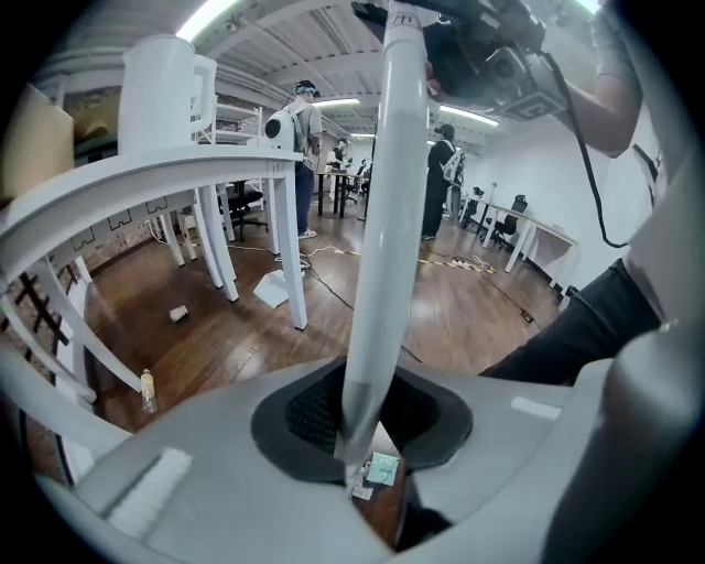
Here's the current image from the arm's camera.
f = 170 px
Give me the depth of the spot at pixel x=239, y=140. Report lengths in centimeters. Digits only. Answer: 228.8
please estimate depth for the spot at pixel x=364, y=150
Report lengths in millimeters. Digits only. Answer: 4431
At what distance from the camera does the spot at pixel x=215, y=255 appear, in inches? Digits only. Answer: 28.7
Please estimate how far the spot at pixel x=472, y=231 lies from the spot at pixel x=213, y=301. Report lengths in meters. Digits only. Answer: 4.562
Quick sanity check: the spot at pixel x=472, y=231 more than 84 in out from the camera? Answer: yes
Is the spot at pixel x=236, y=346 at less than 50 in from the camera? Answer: yes
